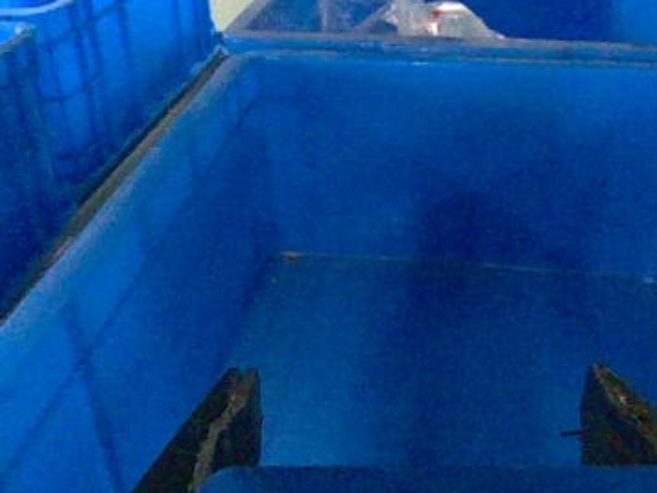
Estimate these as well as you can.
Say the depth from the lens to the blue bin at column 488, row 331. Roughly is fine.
489 millimetres.
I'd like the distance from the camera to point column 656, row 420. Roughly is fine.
79 millimetres.
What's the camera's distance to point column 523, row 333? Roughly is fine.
487 millimetres.
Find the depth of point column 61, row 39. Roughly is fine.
622 millimetres.
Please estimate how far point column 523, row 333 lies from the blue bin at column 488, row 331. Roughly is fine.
23 millimetres.
